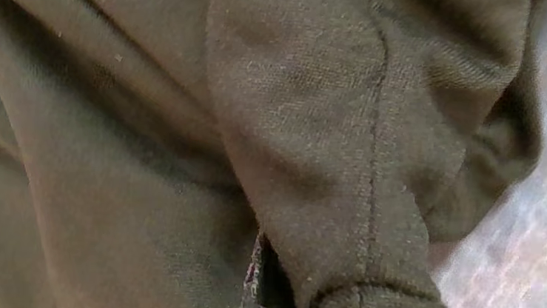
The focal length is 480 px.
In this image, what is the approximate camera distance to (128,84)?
126mm

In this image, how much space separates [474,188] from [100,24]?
0.10 meters

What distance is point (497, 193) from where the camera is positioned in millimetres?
118

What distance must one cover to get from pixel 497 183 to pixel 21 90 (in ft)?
0.42

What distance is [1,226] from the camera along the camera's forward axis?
6.43 inches

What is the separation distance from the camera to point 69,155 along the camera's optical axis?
0.431ft

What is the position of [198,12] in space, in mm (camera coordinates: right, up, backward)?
(-17, 32, -110)

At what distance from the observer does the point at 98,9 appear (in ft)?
0.40

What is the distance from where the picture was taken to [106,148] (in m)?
0.13

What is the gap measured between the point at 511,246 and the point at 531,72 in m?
0.05

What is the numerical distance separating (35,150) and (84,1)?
1.72 inches

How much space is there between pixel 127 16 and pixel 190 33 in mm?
17

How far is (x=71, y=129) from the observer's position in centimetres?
13.1

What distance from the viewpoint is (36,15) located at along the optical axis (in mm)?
126

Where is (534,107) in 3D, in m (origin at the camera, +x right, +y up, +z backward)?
(0.059, 0.010, -0.106)

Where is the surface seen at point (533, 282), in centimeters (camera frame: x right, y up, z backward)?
(7.0, -3.5, -12.6)

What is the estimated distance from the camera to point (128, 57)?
12.1 cm
